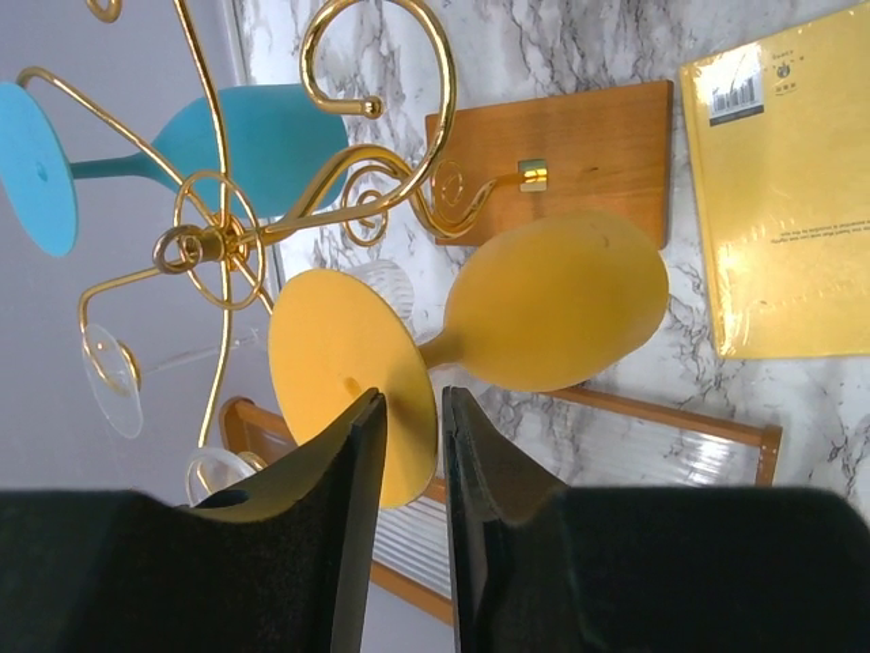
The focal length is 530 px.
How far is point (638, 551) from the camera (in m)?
0.032
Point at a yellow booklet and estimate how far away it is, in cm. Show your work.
Position in the image: (778, 105)
Edges: (775, 36), (775, 357)
Span in the image = 357 - 36 = 321 px
Physical span ~ 21.4 cm
Distance from the camera = focal length * physical span / span in the image = 530 * 21.4 / 321 = 35.3 cm
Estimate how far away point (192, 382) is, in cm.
66.4
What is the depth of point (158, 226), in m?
0.609
